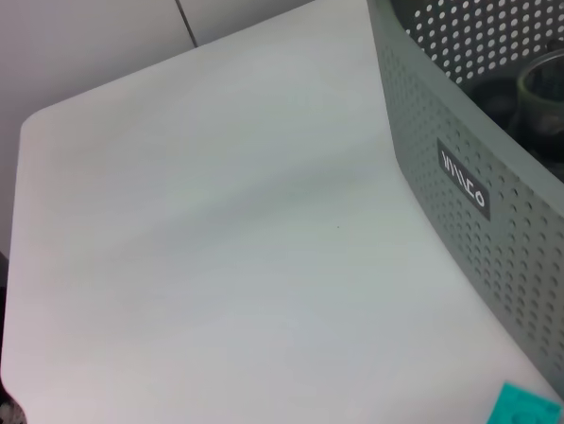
What depth does the camera see pixel (258, 1) at? Roughly is fine.

The camera is 75 cm from pixel (258, 1).

Give the depth of pixel (433, 377) relative to the camera. Roughly is fine.

About 35 cm.

Looking at this photo, what's the depth of pixel (33, 220)? Roughly is fine.

About 57 cm.

What's the distance from my viewpoint to pixel (37, 142)? Roughly is fine.

I'd say 67 cm.

In this picture, how far from the camera is pixel (490, 71)? Roughly is fine.

That's 49 cm.

How far is pixel (285, 224) from where the picture was taken? Roughly is fine.

Maybe 47 cm.

